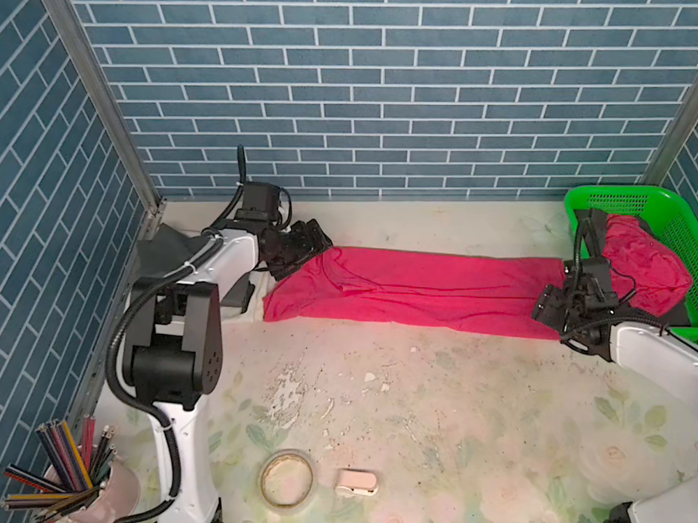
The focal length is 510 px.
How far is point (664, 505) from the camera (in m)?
0.591
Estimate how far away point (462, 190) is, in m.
1.267
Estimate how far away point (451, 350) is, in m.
0.985
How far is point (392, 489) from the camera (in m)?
0.823
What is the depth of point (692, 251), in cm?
105.9
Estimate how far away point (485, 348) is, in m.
0.987
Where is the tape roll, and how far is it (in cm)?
(287, 478), 83.5 cm
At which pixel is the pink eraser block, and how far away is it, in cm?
(350, 478), 80.7 cm
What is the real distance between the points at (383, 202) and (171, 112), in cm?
51.3
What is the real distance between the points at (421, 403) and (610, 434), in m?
0.326
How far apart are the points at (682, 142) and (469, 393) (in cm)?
72.4
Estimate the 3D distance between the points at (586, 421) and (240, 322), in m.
0.663
